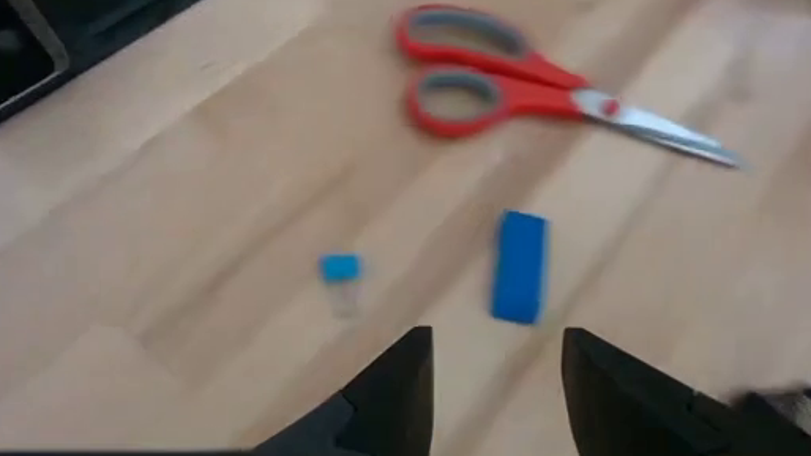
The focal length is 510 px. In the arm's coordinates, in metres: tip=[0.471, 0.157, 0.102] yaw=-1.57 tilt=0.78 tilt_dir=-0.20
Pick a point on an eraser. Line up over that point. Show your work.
Eraser: at (519, 265)
Spot straight below the gripper: (423, 403)
Gap right in the image ≈ 0.039 m
Gap up in the image ≈ 0.057 m
Image right, in the arm's axes = (cos(yaw), sin(yaw)) = (cos(-1.57), sin(-1.57)) = (0.001, -1.000)
Image up, in the arm's axes = (-sin(yaw), cos(yaw)) = (1.000, 0.001)
Move = gap right * image right + gap up * image up = 0.039 * (0.001, -1.000) + 0.057 * (1.000, 0.001) = (0.057, -0.039) m
New position = tip + move = (0.471, 0.157) + (0.057, -0.039) = (0.528, 0.118) m
Length of the move = sqrt(0.057^2 + (-0.039)^2) = 0.069 m
Lined up to begin with (within 0.02 m)? 0.069 >= 0.02, so no
